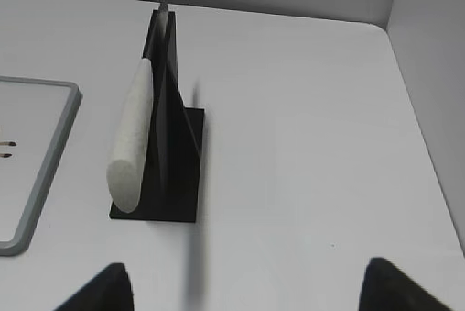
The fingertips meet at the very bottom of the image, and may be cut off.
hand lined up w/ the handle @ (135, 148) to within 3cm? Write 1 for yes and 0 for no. 0
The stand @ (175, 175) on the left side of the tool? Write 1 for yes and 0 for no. 1
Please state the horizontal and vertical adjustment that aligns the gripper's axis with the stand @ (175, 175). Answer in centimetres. left: 6.8cm, then down: 8.4cm
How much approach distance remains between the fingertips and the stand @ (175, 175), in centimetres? about 31.4cm
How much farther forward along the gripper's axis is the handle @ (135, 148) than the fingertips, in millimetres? about 158mm
